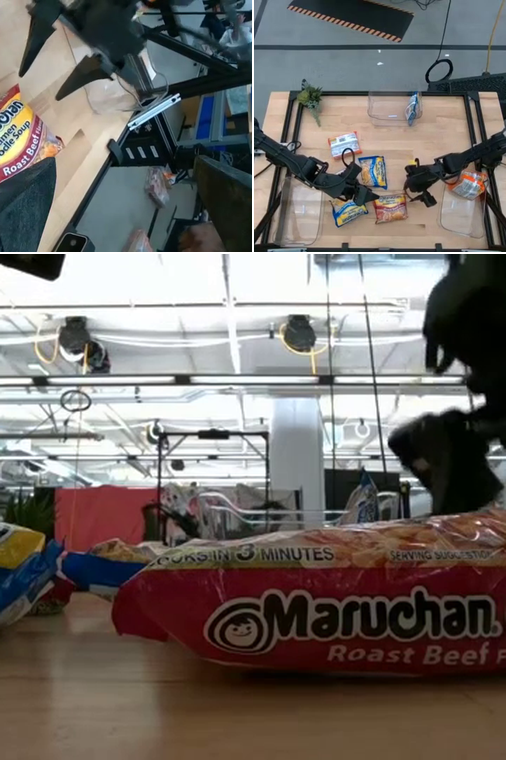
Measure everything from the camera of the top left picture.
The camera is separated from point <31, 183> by 0.077 m.
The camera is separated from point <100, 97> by 0.471 m.
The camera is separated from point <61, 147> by 0.310 m.
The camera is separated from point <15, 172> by 0.247 m.
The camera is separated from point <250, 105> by 2.256 m.
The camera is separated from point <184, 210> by 3.180 m.
